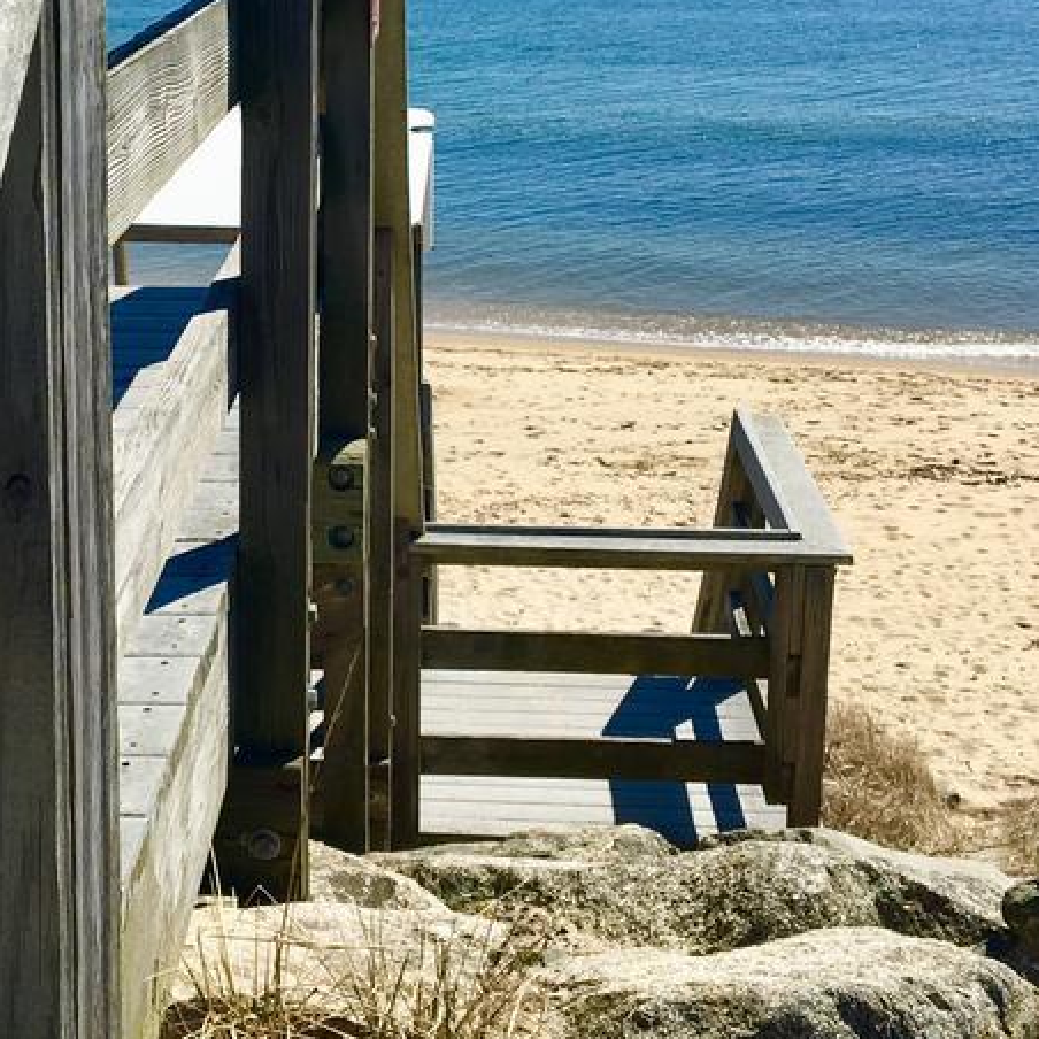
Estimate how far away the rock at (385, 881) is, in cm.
430.1
